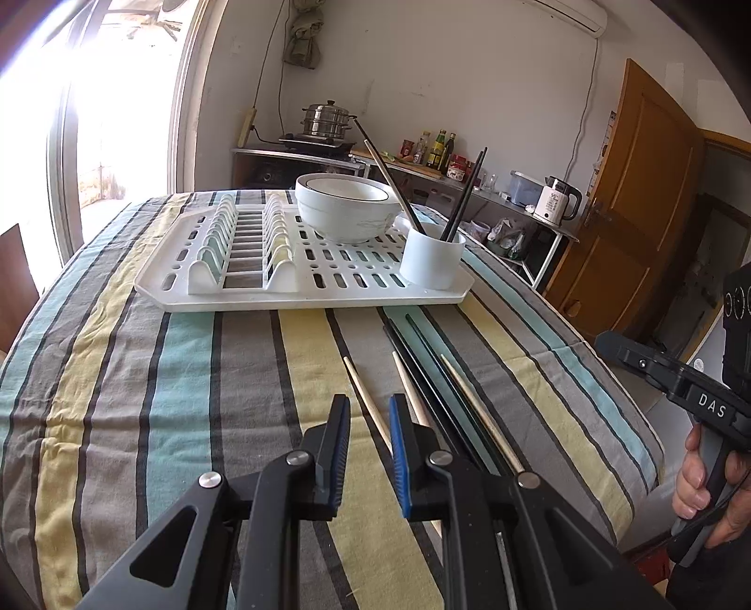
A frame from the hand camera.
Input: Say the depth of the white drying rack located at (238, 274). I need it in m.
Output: approx. 0.277 m
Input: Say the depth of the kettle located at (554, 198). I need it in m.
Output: approx. 1.081 m
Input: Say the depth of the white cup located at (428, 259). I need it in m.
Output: approx. 0.311 m
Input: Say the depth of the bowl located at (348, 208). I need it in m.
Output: approx. 0.327 m
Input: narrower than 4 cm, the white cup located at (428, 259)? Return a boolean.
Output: false
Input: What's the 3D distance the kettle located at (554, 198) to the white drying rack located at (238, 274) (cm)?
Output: approx. 141.6 cm
